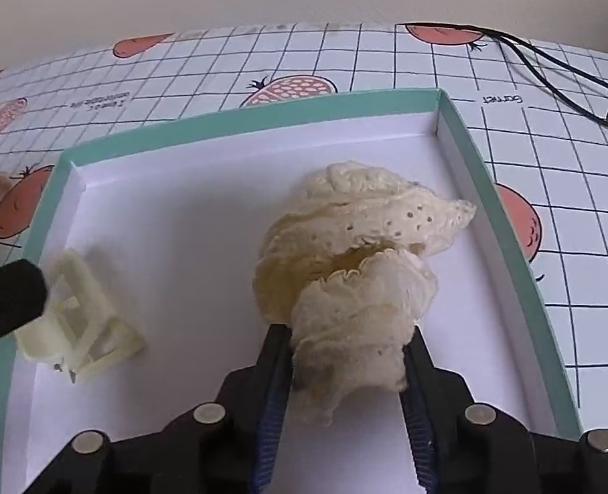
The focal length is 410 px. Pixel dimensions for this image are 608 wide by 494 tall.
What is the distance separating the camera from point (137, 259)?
0.663ft

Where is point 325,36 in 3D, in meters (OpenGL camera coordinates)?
(0.015, 0.175, -0.311)

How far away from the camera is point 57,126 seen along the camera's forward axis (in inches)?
11.79

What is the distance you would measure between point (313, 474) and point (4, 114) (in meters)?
0.449

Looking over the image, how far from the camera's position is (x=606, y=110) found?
0.228 m

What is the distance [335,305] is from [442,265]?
0.282 feet

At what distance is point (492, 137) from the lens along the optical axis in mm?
223

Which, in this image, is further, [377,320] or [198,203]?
[198,203]

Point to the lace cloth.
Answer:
(355, 264)

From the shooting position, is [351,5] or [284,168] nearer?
[284,168]

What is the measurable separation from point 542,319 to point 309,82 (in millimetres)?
221

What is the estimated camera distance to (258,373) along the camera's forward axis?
0.095 metres

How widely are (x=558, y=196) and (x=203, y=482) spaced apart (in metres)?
0.214

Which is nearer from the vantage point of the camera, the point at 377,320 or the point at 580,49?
the point at 377,320

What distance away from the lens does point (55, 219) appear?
208 mm

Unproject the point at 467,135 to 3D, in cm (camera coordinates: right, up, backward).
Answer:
(7.8, 5.3, -18.2)

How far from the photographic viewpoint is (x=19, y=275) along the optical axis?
105 millimetres

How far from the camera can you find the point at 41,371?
0.172 m
